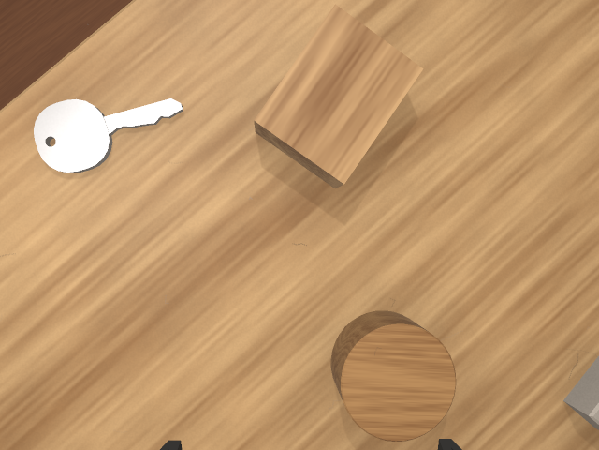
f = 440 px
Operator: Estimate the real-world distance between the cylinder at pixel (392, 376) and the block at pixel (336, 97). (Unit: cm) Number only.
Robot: 10.2
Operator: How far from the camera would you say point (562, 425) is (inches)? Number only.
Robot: 7.5
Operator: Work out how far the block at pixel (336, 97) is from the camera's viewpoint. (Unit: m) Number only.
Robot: 0.161
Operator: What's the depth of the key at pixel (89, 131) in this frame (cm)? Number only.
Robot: 17.3
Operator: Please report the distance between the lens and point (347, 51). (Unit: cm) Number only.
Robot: 16.2
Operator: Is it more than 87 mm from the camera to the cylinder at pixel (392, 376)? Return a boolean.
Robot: True
